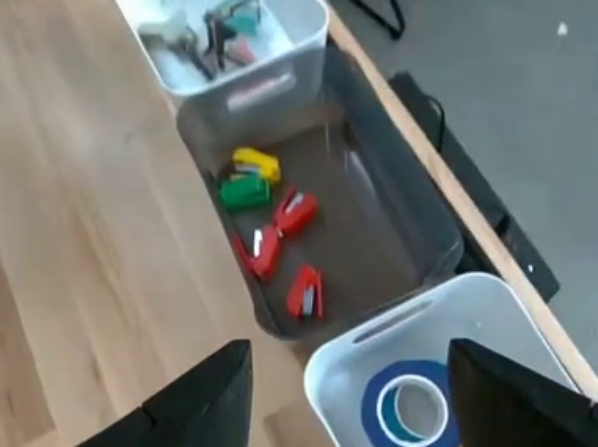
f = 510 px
Align with the grey bin seen at column 426, row 225: left or right?
For alignment with the grey bin seen at column 426, row 225, the direction of travel is right.
Forward gap along the tool axis between gripper tips and the grey bin seen at column 426, row 225? No need to be exact.
The approach depth from the fingertips to the grey bin seen at column 426, row 225 is about 26 centimetres.
